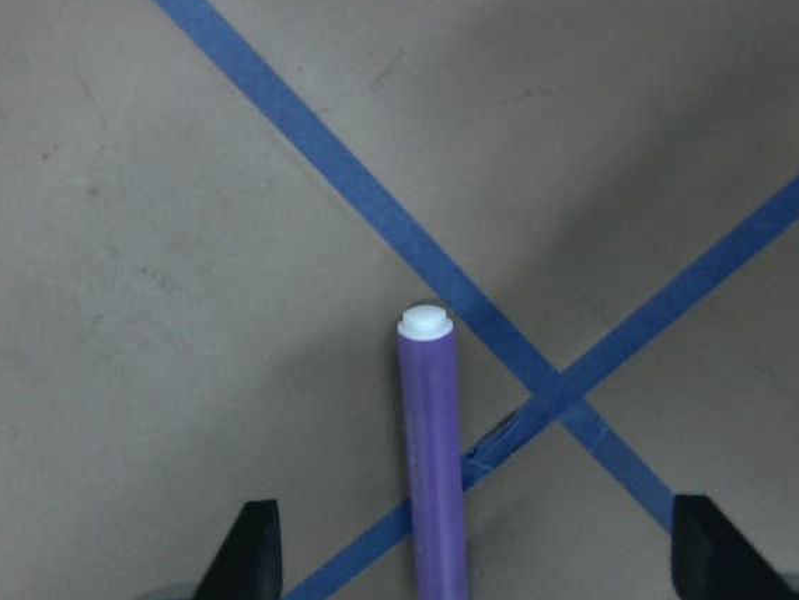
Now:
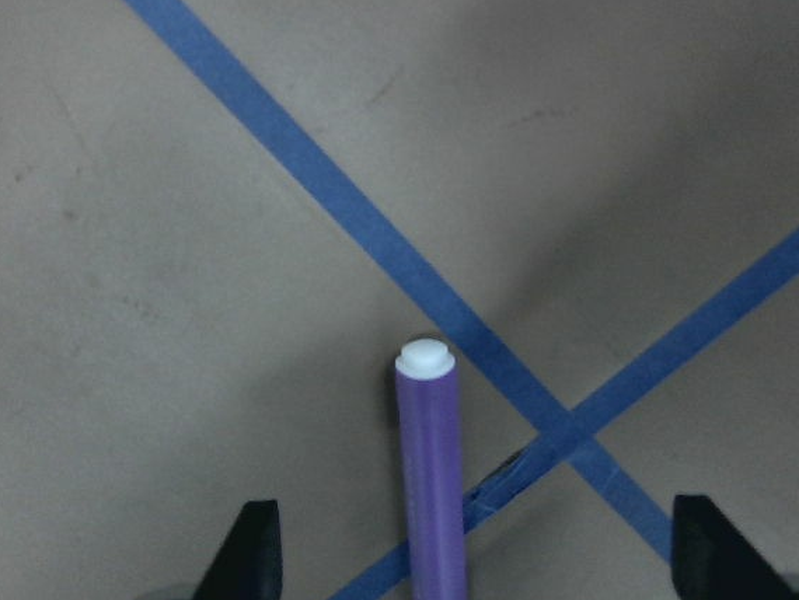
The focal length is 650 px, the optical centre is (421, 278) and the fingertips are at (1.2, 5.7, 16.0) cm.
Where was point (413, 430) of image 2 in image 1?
[414, 391]
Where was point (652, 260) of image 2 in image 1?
[636, 229]
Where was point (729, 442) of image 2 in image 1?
[710, 401]
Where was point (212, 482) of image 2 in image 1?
[225, 445]
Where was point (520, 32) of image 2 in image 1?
[511, 19]
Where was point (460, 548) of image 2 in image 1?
[459, 509]
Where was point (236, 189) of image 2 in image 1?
[248, 166]
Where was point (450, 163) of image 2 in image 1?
[447, 139]
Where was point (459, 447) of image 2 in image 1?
[457, 409]
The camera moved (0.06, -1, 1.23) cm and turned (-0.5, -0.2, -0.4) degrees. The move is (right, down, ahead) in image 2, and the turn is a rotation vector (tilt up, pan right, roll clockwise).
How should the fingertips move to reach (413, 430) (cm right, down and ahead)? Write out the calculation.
Same point in image 1: (414, 391)
Lens distortion: small
Without the rotation = (414, 391) rotated by (0.5, 0.2, 0.4) degrees = (416, 385)
Disparity in y = 385 - 430 = -45 px
Pixels from centre = 385 - 278 = 107 px
Depth = (focal length * move down - pixels from centre * move ahead) / disparity = (650 * (-1) - 107 * 1.23) / (-45) = (-650 - 131.61) / (-45) = -781.61 / (-45) = 17.4 cm
Right of the camera = (x - centre x) * depth / focal length = (413 - 421) * 17.4 / 650 = -0.2 cm
Down from the camera = (y - centre y) * depth / focal length = (430 - 278) * 17.4 / 650 = 4.1 cm
Offset = (right, down, depth) - fingertips = (-0.2, 4.1, 17.4) - (1.2, 5.7, 16.0) = (-1.4, -1.6, 1.4) cm
If I closed now, would that point be between the fingertips? no
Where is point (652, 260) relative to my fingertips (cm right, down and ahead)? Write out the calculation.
Same point in image 1: (636, 229)
Lens distortion: small
Without the rotation = (636, 229) rotated by (0.5, 0.2, 0.4) degrees = (639, 225)
Disparity in y = 225 - 260 = -35 px
Pixels from centre = 225 - 278 = -53 px
Depth = (focal length * move down - pixels from centre * move ahead) / disparity = (650 * (-1) - (-53) * 1.23) / (-35) = (-650 - (-65.19)) / (-35) = -584.81 / (-35) = 16.7 cm
Right of the camera = (x - centre x) * depth / focal length = (652 - 421) * 16.7 / 650 = 5.9 cm
Down from the camera = (y - centre y) * depth / focal length = (260 - 278) * 16.7 / 650 = -0.5 cm
Offset = (right, down, depth) - fingertips = (5.9, -0.5, 16.7) - (1.2, 5.7, 16.0) = (4.7, -6.2, 0.7) cm
If I closed now, would that point be between the fingertips? no
